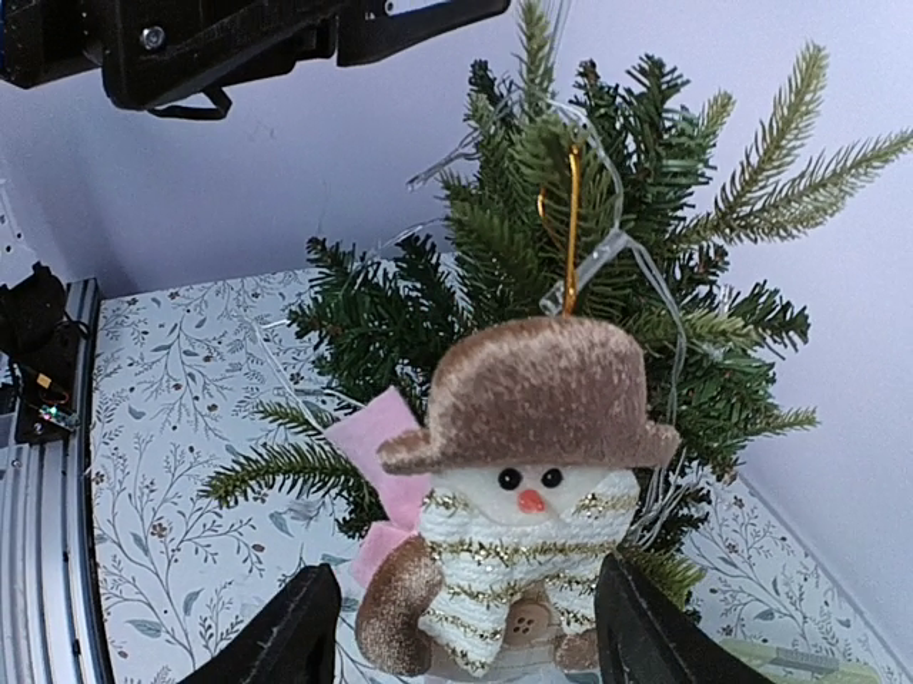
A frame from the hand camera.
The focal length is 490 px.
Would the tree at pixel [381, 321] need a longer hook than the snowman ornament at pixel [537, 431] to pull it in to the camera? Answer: yes
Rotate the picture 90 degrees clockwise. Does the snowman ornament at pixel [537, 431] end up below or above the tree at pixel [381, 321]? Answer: below
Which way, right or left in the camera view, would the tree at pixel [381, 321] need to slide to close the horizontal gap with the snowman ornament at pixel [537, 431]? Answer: right
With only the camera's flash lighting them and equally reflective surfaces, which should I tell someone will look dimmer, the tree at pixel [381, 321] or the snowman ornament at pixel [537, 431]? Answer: the tree
